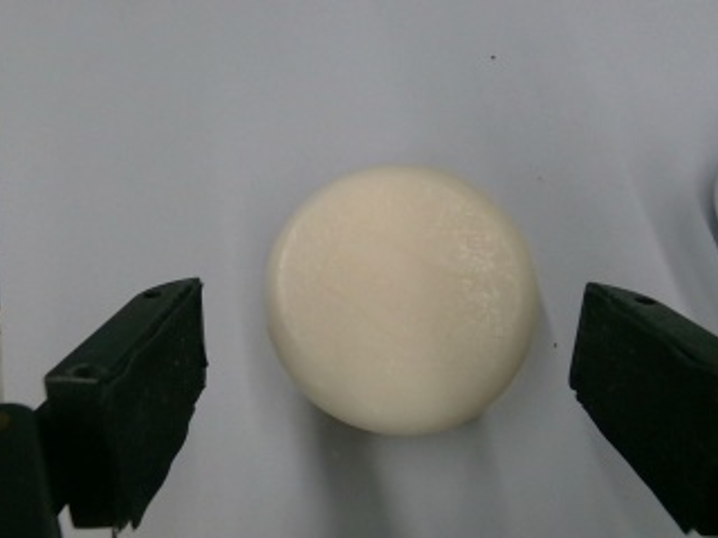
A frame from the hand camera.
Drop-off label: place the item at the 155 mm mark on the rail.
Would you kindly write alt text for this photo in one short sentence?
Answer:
A smooth, cream-coloured disc rests on a pale surface between two dark gripper fingers.
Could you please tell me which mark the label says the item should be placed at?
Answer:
The 155 mm mark
Next, the distance between the round soap bar at column 400, row 297 and point column 106, row 397.
Answer:
about 6.4 cm
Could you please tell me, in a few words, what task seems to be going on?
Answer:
Grasping a round object
depth of the round soap bar at column 400, row 297
Answer:
about 10.9 cm
From point column 259, row 104, how far is point column 34, row 207?
Answer:
about 8.1 cm
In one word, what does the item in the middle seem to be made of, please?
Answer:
Soap
